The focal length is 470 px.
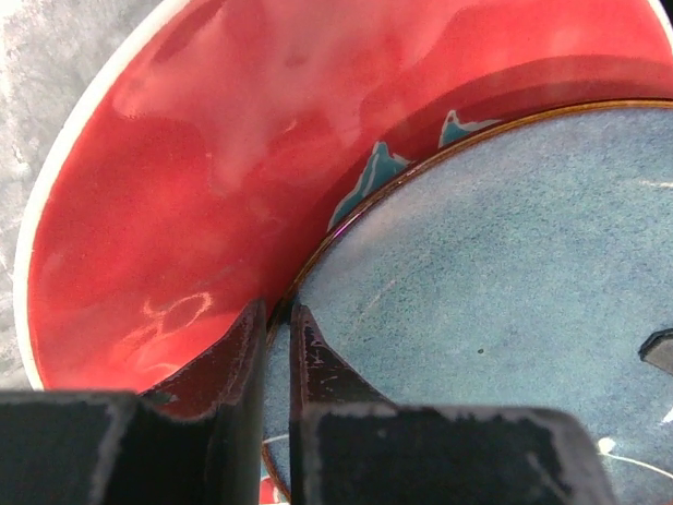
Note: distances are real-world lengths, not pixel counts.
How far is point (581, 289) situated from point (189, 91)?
154 mm

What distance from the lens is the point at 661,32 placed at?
14.5 centimetres

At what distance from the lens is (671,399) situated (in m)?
0.209

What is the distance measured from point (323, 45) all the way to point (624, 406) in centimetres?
19.4

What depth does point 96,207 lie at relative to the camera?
11.5 cm

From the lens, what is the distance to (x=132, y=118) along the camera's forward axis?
11.1 cm

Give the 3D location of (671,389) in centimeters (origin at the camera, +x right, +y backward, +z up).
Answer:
(14.1, -20.7, -5.8)

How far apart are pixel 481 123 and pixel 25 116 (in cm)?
12.8

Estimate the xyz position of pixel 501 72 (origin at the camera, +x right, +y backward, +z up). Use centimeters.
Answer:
(4.8, -14.2, 5.3)

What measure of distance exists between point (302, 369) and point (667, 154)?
0.139 meters

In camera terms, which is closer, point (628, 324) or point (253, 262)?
point (253, 262)

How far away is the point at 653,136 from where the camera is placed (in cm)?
15.2

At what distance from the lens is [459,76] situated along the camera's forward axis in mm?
140

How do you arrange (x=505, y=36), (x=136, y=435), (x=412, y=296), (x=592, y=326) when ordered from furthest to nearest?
(x=592, y=326)
(x=412, y=296)
(x=505, y=36)
(x=136, y=435)

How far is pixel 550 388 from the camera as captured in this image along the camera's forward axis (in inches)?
7.93

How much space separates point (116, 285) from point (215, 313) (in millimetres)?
34

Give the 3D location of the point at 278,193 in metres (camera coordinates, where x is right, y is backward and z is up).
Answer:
(-0.018, -0.141, 0.018)

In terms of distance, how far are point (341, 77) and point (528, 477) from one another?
0.383 ft

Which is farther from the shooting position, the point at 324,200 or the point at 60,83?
the point at 324,200

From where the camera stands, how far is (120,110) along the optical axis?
4.29 inches

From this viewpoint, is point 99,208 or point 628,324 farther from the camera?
point 628,324

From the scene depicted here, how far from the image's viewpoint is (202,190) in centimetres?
12.9

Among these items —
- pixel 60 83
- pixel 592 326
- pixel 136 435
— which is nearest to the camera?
pixel 136 435
